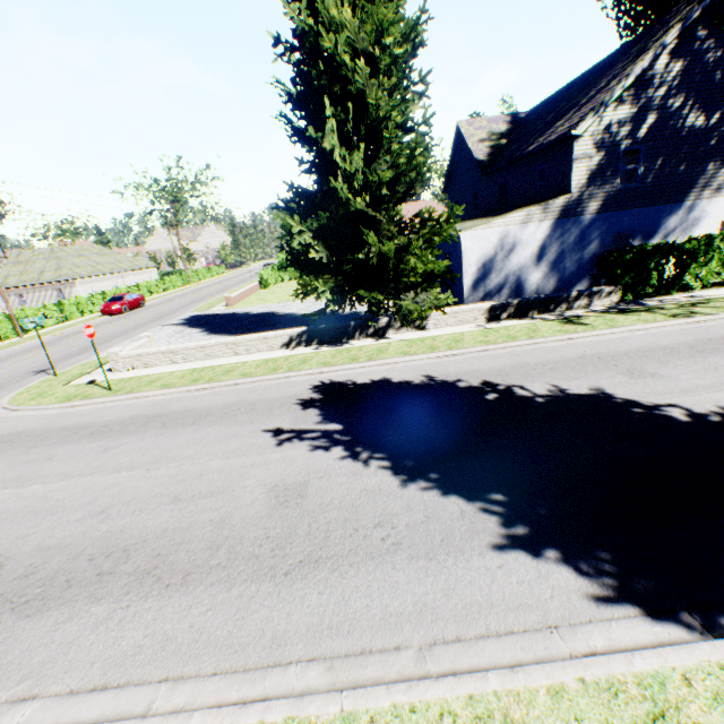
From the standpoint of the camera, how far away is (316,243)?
493 inches

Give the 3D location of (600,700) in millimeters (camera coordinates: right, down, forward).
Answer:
(1970, 2802, 2994)

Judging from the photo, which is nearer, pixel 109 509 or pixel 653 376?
pixel 109 509

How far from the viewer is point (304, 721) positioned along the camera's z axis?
10.2ft

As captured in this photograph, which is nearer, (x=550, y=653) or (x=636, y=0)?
(x=550, y=653)

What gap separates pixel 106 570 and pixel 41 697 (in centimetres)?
153

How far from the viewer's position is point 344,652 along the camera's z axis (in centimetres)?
371

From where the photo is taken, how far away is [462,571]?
4.38m

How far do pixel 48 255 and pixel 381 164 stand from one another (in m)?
55.9

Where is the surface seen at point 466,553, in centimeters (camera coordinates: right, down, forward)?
(133, 244, 461)

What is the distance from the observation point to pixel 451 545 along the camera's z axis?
15.6 ft

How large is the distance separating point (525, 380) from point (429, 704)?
24.3ft

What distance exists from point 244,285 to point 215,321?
21881 millimetres

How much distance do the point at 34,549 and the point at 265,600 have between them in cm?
419

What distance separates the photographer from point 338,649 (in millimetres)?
3734

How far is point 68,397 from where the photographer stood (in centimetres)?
1218

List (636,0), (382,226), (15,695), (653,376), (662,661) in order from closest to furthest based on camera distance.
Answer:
(662,661)
(15,695)
(653,376)
(382,226)
(636,0)

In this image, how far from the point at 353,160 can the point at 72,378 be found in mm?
13587

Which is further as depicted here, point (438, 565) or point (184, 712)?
point (438, 565)

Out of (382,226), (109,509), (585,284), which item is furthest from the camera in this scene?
(585,284)

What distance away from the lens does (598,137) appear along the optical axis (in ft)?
51.2

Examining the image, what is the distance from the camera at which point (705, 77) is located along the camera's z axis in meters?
15.1

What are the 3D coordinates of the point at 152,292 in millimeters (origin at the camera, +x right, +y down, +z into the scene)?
(-26376, -8745, 45500)
